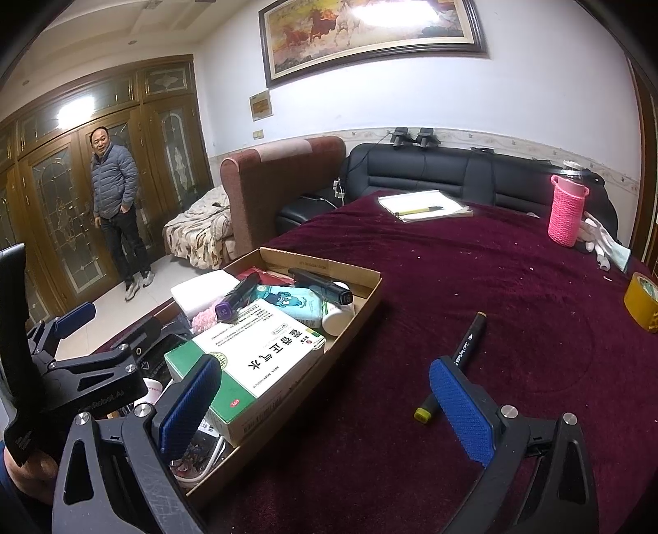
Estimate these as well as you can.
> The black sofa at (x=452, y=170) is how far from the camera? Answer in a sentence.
The camera is separated from the black sofa at (x=452, y=170) by 122.1 cm.
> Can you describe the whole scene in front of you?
You are facing a table covered with a dark red cloth, with an open box of assorted items on the left and a marker lying near your gripper. A notepad, a pink bottle-like container and some white gloves are further back. Behind the table are a black sofa and a brown armchair, and a man in a dark padded jacket stands near wooden doors.
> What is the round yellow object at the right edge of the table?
It looks like a roll of yellow tape.
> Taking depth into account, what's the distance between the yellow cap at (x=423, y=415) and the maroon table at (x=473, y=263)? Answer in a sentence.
Measured in 3D, the distance from the yellow cap at (x=423, y=415) to the maroon table at (x=473, y=263) is 27.8 cm.
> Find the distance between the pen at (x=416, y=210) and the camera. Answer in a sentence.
The distance from the camera to the pen at (x=416, y=210) is 54.5 cm.
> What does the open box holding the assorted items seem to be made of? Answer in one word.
Cardboard
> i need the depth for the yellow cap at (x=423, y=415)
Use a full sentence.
The distance between the camera and the yellow cap at (x=423, y=415) comes out to 16.2 cm.
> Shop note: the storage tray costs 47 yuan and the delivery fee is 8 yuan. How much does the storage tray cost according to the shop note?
It costs 47 yuan.
